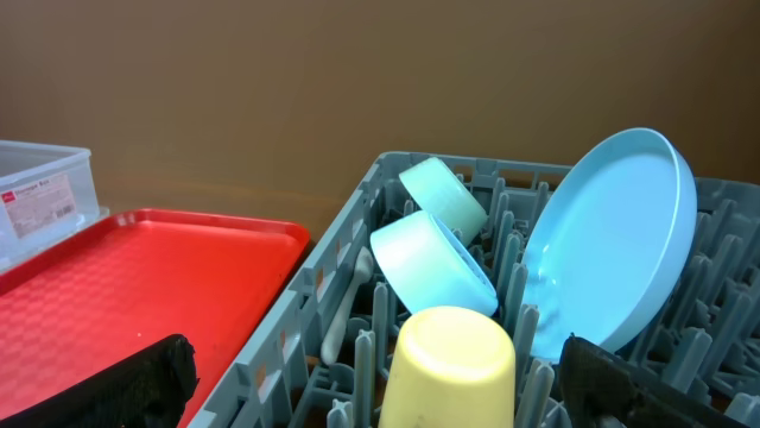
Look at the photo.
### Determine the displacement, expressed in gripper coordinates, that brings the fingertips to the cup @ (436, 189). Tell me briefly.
You'd move 61mm to the right, 75mm down and 308mm forward.

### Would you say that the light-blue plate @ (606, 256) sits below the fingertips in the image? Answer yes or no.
No.

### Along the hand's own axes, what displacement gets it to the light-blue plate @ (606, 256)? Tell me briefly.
Go 178mm to the right, 83mm down and 187mm forward.

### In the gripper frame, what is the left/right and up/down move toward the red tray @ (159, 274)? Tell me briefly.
It's 253mm to the left and 177mm down.

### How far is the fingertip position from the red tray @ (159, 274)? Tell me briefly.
Around 430mm, I'd say.

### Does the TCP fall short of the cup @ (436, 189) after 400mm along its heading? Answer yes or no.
no

